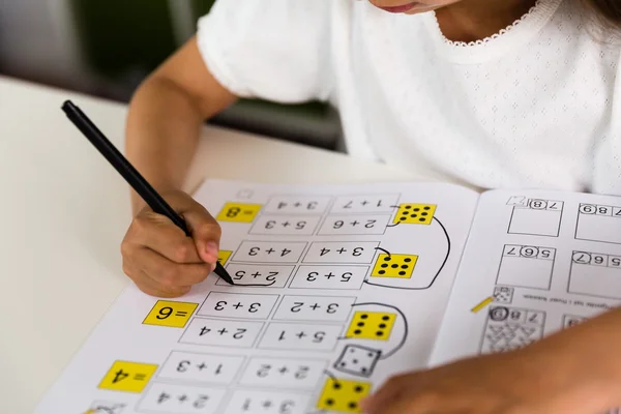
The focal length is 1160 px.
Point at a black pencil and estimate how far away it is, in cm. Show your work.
Pixel: (130, 173)
Edge pixels: (64, 102), (232, 283)
Apparent size = sqrt((232 - 64)**2 + (283 - 102)**2) = 247 px
True size ~ 14.0 cm
Depth = focal length * true size / apparent size = 1160 * 14.0 / 247 = 65.7 cm
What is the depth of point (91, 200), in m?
0.772
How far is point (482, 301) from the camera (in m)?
0.623
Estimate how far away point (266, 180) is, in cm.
77.9
